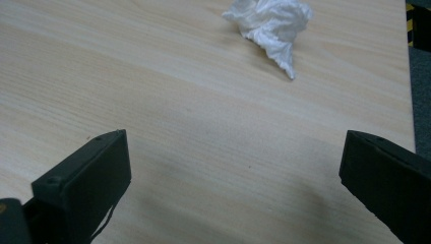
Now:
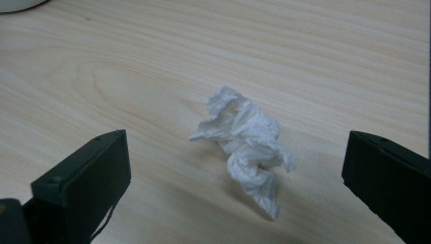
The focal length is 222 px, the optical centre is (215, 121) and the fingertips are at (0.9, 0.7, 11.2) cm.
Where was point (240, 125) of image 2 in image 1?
[265, 3]
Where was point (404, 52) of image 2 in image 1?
out of view
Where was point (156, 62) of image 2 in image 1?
out of view
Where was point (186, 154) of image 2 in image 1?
[214, 41]
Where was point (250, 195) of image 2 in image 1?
[273, 58]
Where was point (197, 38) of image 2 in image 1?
out of view
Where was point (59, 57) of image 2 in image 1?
out of view
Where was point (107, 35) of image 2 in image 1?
out of view
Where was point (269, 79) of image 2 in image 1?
out of view
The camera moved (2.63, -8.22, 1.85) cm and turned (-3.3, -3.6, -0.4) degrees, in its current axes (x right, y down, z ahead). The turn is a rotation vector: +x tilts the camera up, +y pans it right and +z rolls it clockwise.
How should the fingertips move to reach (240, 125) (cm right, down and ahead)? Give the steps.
In image 1: (265, 3)
Lens distortion: small
With the camera's turn undone = (265, 3) rotated by (3.3, 3.6, 0.4) degrees = (283, -16)
Disparity in y = -16 - 125 = -141 px
Pixels from centre = -16 - 121 = -137 px
Depth = (focal length · move down - pixels from centre · move ahead) / disparity = (222 · (-8.22) - (-137) · 1.85) / (-141) = (-1824.84 - (-253.45)) / (-141) = -1571.39 / (-141) = 11.1 cm
Right of the camera = (x - centre x) · depth / focal length = (240 - 215) · 11.1 / 222 = 1.2 cm
Down from the camera = (y - centre y) · depth / focal length = (125 - 121) · 11.1 / 222 = 0.2 cm
From the fingertips = (right, down, depth) - fingertips = (1.2, 0.2, 11.1) - (0.9, 0.7, 11.2) = (0.3, -0.5, -0.1) cm
Between the fingers? yes
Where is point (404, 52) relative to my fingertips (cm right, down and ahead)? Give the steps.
In image 1: out of view, so can't triangulate
Depth ≈ 15.6 cm
Right of the camera = (x - centre x) · depth / focal length = (404 - 215) · 15.6 / 222 = 13.3 cm
Down from the camera = (y - centre y) · depth / focal length = (52 - 121) · 15.6 / 222 = -4.8 cm
From the fingertips = (right, down, depth) - fingertips = (13.3, -4.8, 15.6) - (0.9, 0.7, 11.2) = (12.4, -5.5, 4.4) cm
Between the fingers? no
